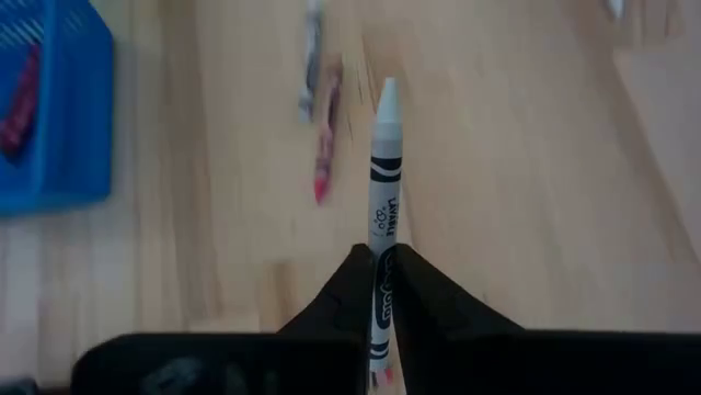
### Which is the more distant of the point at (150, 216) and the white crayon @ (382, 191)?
The point at (150, 216) is further away.

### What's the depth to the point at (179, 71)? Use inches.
Approximately 9.5 inches.

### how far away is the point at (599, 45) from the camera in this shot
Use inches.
It's about 8.2 inches away.

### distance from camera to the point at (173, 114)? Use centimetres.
Around 23.4 centimetres.

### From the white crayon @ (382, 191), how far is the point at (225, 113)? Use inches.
Looks like 6.8 inches.

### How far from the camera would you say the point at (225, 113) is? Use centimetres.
It's roughly 22.9 centimetres from the lens.

